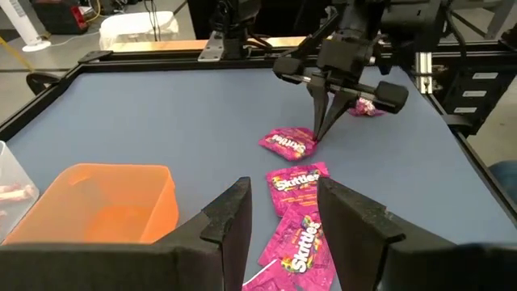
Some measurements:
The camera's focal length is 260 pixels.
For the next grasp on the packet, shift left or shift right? right
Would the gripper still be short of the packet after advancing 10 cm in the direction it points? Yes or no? yes
